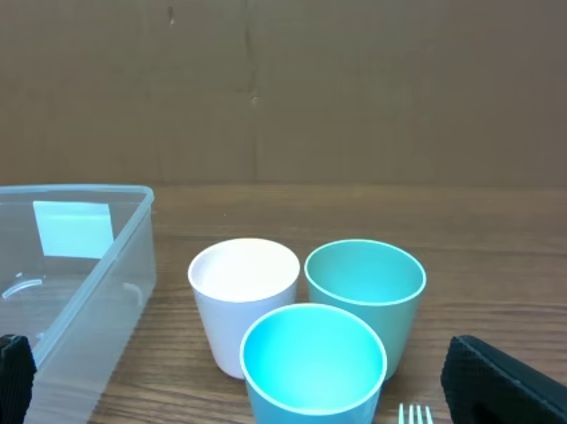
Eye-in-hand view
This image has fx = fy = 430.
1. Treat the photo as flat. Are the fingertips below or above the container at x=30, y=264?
below
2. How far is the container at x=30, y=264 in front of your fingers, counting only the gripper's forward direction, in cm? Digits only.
31.2
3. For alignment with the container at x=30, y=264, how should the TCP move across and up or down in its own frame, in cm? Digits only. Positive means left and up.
[21.5, -17.7]
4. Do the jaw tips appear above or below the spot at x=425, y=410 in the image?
above
